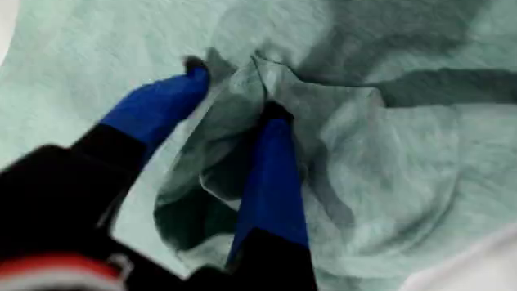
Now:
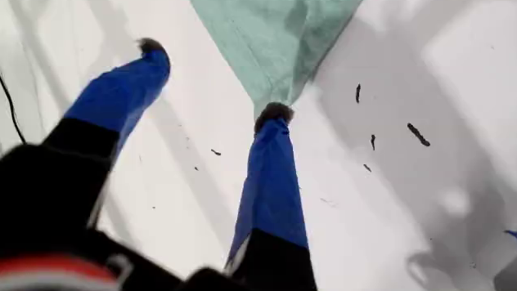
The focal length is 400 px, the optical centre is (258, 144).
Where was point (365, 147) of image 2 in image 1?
out of view
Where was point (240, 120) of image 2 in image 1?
out of view
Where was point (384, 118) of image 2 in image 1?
out of view
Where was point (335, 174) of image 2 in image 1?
out of view
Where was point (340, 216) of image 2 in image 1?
out of view
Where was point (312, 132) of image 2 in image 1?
out of view
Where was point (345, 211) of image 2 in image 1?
out of view
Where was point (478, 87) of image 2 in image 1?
out of view
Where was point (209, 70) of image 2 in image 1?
out of view
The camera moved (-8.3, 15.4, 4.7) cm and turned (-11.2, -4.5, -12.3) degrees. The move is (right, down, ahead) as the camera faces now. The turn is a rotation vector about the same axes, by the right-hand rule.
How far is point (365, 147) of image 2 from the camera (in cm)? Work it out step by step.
Match in image 1: out of view, so can't triangulate
Depth by eye ≈ 22.3 cm
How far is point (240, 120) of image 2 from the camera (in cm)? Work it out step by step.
Match in image 1: out of view, so can't triangulate
Depth by eye ≈ 29.1 cm
